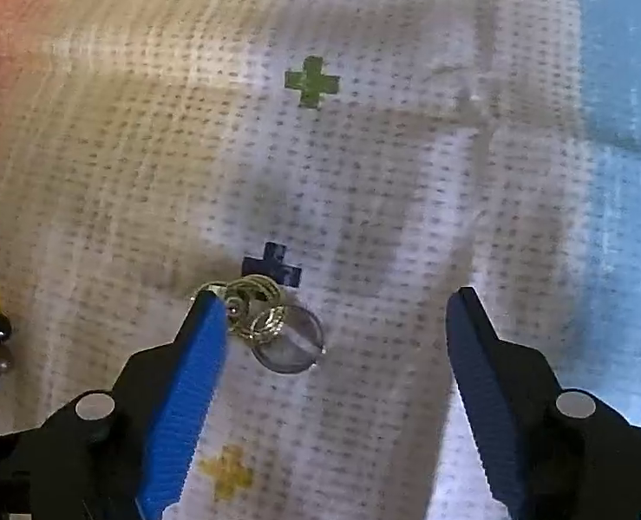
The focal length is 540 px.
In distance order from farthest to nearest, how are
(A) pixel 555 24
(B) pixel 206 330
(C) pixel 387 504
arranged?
(A) pixel 555 24, (C) pixel 387 504, (B) pixel 206 330

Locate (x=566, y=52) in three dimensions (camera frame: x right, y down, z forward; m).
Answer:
(0.081, -0.066, 0.152)

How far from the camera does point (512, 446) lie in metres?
0.076

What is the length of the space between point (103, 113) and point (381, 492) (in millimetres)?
141

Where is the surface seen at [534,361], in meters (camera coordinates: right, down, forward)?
(0.038, 0.019, 0.090)

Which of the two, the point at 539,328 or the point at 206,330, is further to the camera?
the point at 539,328

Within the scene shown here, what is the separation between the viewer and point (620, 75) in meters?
0.149

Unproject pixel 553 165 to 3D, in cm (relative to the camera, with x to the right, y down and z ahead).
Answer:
(6.8, -2.6, 14.4)

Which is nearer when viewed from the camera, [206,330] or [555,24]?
[206,330]

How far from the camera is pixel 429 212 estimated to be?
0.473 ft

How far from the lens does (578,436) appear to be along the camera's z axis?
7.1cm

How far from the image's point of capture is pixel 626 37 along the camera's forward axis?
152mm

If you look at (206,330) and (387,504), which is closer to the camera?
(206,330)

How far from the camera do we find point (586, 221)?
0.140 metres

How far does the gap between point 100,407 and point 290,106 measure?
0.106 meters

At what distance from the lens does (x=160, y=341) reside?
144 mm

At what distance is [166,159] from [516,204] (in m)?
0.103

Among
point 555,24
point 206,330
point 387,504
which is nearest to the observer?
point 206,330

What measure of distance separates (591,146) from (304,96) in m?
0.089

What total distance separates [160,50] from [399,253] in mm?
102

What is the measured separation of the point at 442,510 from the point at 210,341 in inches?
2.99

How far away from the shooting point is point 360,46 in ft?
0.510

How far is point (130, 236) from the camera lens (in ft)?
0.496
